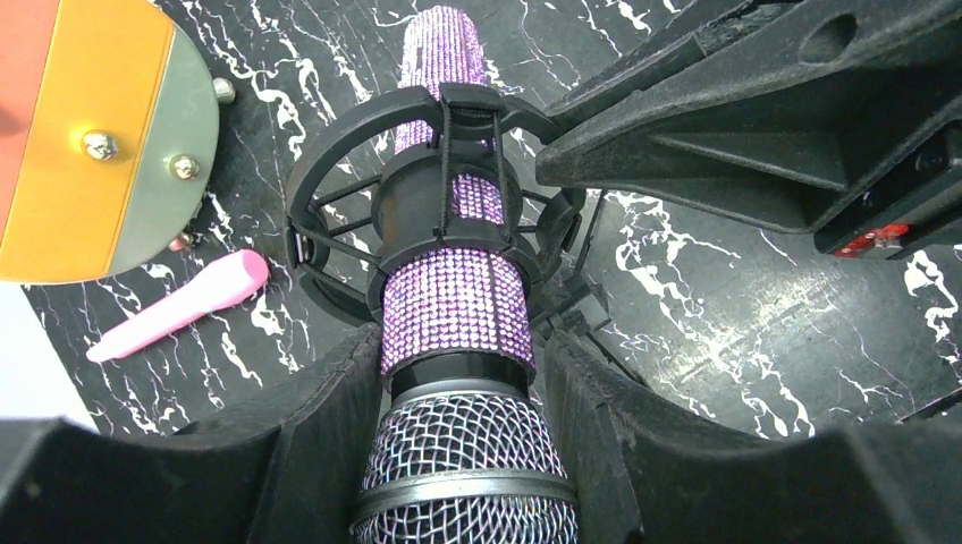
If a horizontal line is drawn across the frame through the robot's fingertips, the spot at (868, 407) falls below it.
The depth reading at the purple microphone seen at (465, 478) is 91 mm.
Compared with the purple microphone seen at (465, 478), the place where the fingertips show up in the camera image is higher.
